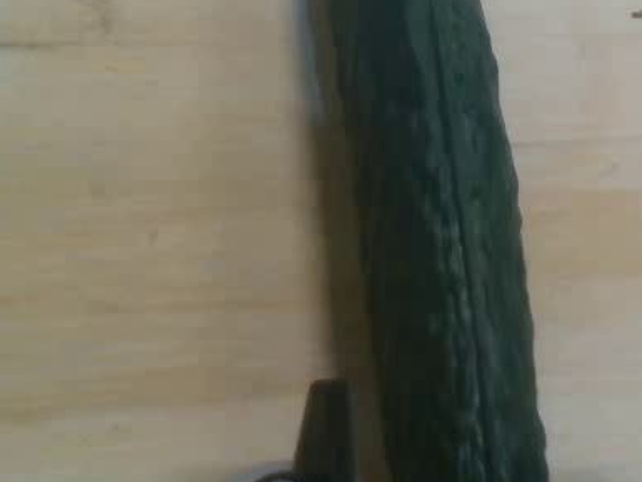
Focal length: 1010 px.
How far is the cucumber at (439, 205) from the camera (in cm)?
24.3
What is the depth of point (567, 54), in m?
0.284
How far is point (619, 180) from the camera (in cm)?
27.4
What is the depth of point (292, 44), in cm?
27.0
